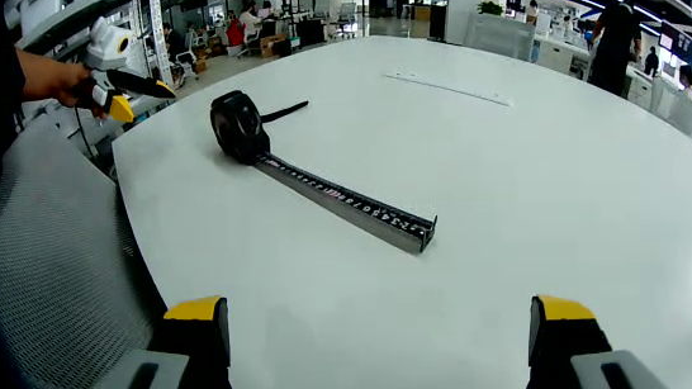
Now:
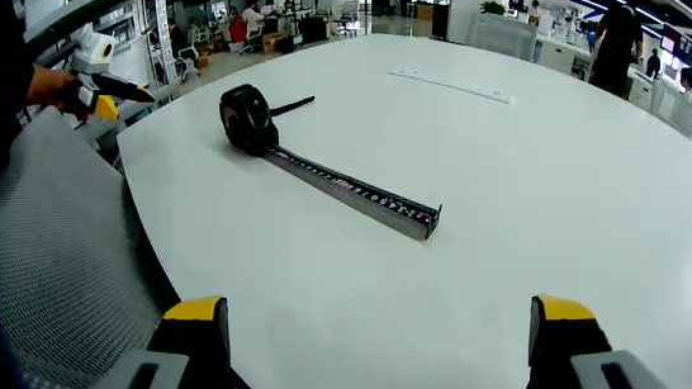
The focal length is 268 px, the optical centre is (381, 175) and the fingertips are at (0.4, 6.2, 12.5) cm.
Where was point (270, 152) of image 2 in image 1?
[261, 160]
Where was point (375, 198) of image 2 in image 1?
[368, 209]
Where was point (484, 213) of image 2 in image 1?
[482, 222]
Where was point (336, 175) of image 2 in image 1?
[327, 185]
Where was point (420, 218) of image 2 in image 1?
[414, 231]
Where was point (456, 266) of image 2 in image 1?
[453, 279]
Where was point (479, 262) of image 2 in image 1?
[476, 274]
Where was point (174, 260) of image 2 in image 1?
[164, 271]
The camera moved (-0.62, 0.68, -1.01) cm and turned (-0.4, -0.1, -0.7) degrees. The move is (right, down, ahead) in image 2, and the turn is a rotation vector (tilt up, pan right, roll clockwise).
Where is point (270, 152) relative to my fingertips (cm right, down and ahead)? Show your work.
Same point in image 1: (261, 160)
Lens distortion: small
Corrected for the turn = (261, 160) rotated by (0.4, 0.1, 0.7) degrees = (262, 157)
Disparity in x = 262 - 270 = -8 px, too small to triangulate
Estimated depth ~ 31.7 cm
Right of the camera ~ -13.9 cm
Down from the camera ~ -2.9 cm
From the fingertips = (right, down, depth) - fingertips = (-13.9, -2.9, 31.7) - (0.4, 6.2, 12.5) = (-14.3, -9.1, 19.2) cm
If I closed now, would that point be between the fingertips? no
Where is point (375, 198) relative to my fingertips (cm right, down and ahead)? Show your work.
Same point in image 1: (368, 209)
Lens distortion: small
Corrected for the turn = (368, 209) rotated by (0.4, 0.1, 0.7) degrees = (368, 207)
Disparity in y = 207 - 198 = 9 px, too small to triangulate
Estimated depth ~ 25.1 cm
Right of the camera = (x - centre x) * depth / focal length = (375 - 381) * 25.1 / 268 = -0.6 cm
Down from the camera = (y - centre y) * depth / focal length = (198 - 175) * 25.1 / 268 = 2.2 cm
From the fingertips = (right, down, depth) - fingertips = (-0.6, 2.2, 25.1) - (0.4, 6.2, 12.5) = (-1.0, -4.0, 12.6) cm
If I closed now, would that point be between the fingertips? no
